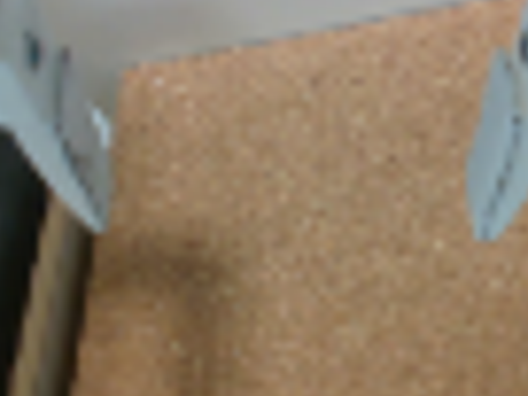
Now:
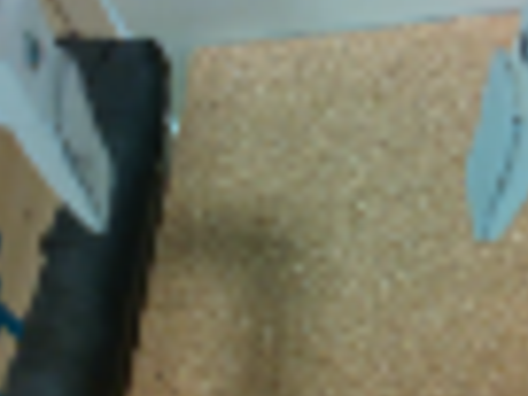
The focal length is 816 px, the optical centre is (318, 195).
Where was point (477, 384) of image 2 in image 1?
out of view
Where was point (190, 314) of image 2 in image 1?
[124, 343]
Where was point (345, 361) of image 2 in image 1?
[273, 382]
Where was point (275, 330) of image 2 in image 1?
[206, 354]
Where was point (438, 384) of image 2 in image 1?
out of view
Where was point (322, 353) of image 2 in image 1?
[250, 376]
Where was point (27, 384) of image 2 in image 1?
out of view
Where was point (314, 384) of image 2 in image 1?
out of view
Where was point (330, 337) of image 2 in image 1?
[258, 359]
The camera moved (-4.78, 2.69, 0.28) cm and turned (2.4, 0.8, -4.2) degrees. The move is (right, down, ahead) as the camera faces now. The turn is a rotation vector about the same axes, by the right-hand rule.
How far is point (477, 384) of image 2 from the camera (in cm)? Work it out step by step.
In image 1: out of view, so can't triangulate
Estimated depth ≈ 37.4 cm
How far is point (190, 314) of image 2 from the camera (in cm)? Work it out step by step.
In image 1: (124, 343)
Lens distortion: small
Corrected for the turn = (124, 343) rotated by (-2.4, -0.8, 4.2) degrees = (99, 364)
Parallax in x = 99 - 190 = -91 px
Pixels from centre = 99 - 318 = -219 px
Depth = (focal length * move right - pixels from centre * move ahead) / parallax = (816 * (-4.78) - (-219) * 0.28) / (-91) = (-3900.48 - (-61.32)) / (-91) = -3839.16 / (-91) = 42.2 cm
